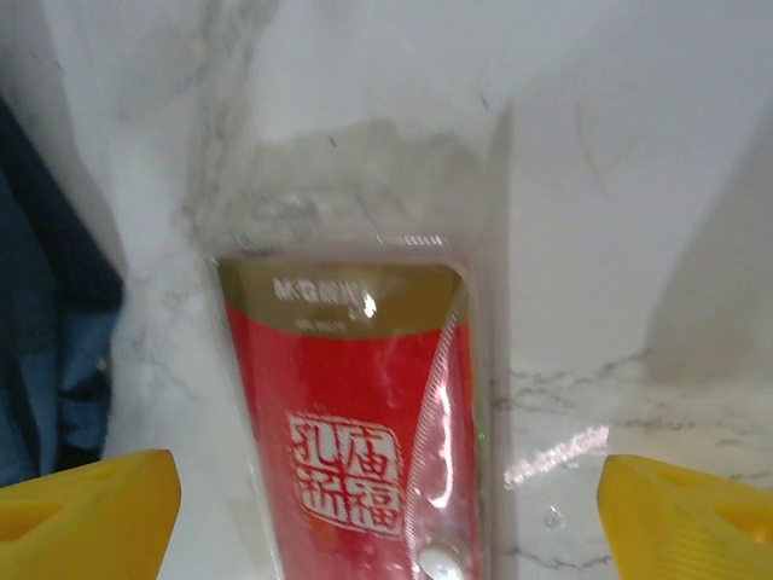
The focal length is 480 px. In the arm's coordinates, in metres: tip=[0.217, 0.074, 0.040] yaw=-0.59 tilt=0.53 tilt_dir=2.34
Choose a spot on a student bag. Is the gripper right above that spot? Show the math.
Student bag: pixel (36, 302)
Going straight down, the gripper lands at: (438, 420)
Gap right in the picture ≈ -0.138 m
Gap up in the picture ≈ 0.011 m
Picture right, in the arm's axes = (cos(yaw), sin(yaw)) = (cos(-0.59), sin(-0.59)) = (0.831, -0.556)
Picture up, in the arm's axes = (-sin(yaw), cos(yaw)) = (0.556, 0.831)
Move = gap right × picture right + gap up × picture up = -0.138 × (0.831, -0.556) + 0.011 × (0.556, 0.831) = (-0.109, 0.086) m
Target = tip + move = (0.217, 0.074) + (-0.109, 0.086) = (0.108, 0.160) m
Distance to move = √((-0.109)² + 0.086²) = 0.139 m
Lined up (within 0.02 m)? 0.139 ≥ 0.02, so no
